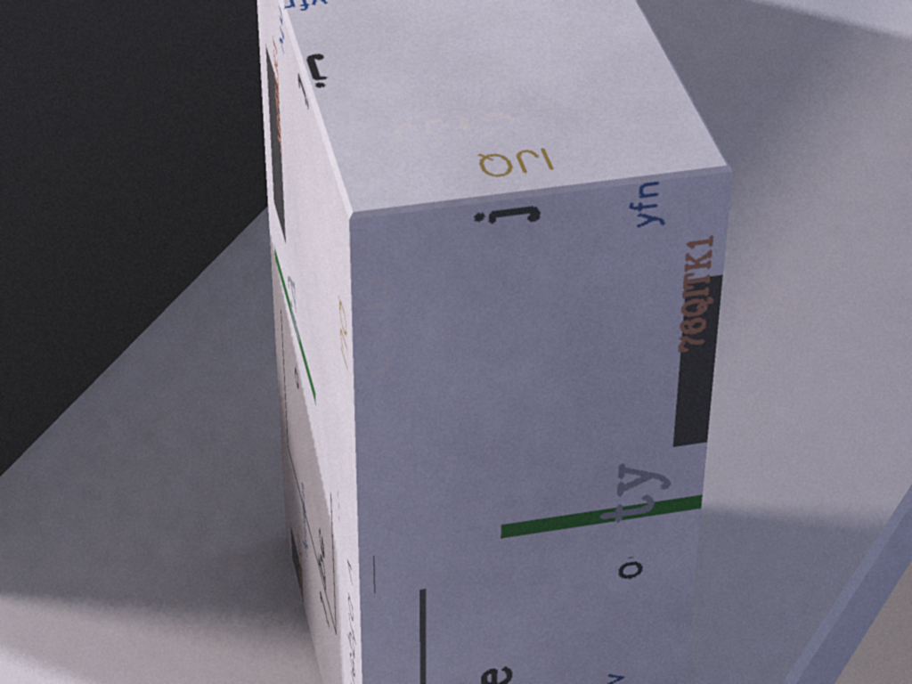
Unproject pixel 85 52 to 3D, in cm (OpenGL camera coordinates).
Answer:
(-8.5, 6.6, -54.3)

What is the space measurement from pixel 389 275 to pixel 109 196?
202 millimetres

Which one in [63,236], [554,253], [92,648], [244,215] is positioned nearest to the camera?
[554,253]

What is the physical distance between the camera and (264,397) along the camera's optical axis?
0.588 m

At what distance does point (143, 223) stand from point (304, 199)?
16.8 centimetres

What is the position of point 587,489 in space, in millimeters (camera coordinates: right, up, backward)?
(23, -26, -424)

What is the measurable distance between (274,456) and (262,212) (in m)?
0.101

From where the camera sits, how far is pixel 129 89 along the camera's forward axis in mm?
566

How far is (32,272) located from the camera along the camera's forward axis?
0.550m

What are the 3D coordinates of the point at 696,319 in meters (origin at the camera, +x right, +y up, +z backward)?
(0.041, 0.004, -0.405)

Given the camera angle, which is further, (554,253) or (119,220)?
(119,220)

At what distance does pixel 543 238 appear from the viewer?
387mm

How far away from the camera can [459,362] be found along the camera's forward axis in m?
0.400

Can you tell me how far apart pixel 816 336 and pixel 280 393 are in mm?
158

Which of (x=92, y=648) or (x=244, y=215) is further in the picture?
(x=244, y=215)

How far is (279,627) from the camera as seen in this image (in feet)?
1.727

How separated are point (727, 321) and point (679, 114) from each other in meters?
0.219

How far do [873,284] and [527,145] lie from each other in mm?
254

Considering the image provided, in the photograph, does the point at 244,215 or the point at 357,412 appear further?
the point at 244,215

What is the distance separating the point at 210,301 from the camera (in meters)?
0.619

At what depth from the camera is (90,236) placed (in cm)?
56.9

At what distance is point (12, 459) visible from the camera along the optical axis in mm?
567

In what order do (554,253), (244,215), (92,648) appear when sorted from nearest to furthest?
(554,253)
(92,648)
(244,215)
